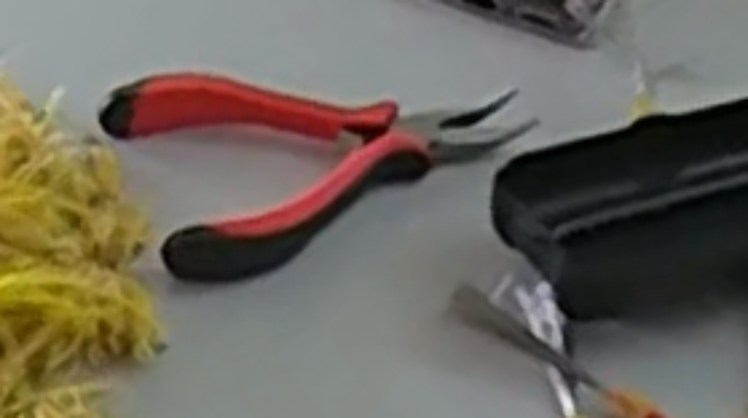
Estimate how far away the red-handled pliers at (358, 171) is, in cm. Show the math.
Opposite edges: (100, 126), (534, 126)
Actual size parallel to the image plane ≈ 12.1 cm
Size in the image = 534 − 100 = 434 px
Focal length ≈ 1760 px
Depth = focal length × actual size ÷ size in the image = 1760 × 12.1 ÷ 434 = 49.1 cm
